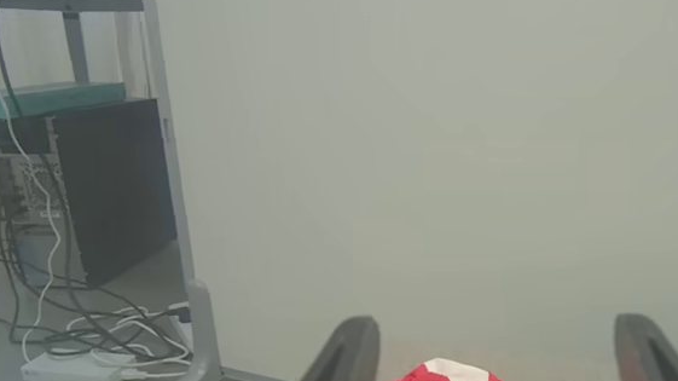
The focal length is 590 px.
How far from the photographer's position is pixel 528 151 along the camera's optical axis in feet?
2.396

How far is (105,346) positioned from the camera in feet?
4.626

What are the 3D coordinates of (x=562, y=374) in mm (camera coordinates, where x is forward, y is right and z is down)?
(437, 173, 144)

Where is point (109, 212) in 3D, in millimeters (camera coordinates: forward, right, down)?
(1868, -614, 72)

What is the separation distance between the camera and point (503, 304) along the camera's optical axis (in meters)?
0.790

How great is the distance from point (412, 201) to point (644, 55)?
0.355 meters

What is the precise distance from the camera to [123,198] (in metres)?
1.925

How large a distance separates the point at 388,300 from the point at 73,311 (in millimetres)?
1047

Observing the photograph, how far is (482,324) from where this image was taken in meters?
0.815

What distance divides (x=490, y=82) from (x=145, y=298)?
126.2 centimetres

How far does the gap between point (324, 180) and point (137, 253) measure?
1.235 meters

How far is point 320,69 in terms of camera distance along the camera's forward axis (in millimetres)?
875

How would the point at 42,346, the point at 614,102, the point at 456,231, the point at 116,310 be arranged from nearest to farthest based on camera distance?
the point at 614,102, the point at 456,231, the point at 42,346, the point at 116,310

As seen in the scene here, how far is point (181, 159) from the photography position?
3.442ft

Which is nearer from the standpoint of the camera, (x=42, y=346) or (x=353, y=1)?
(x=353, y=1)

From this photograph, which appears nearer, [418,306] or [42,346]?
[418,306]

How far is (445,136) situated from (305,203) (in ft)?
0.836

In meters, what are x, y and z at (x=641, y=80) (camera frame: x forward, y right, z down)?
(0.641, 0.336, -0.132)

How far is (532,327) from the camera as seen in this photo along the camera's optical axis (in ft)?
2.530

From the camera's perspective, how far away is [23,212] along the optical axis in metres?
1.786

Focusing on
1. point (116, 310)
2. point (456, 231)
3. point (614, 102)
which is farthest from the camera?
point (116, 310)

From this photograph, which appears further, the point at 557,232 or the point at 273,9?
the point at 273,9

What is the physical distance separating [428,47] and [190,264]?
22.39 inches
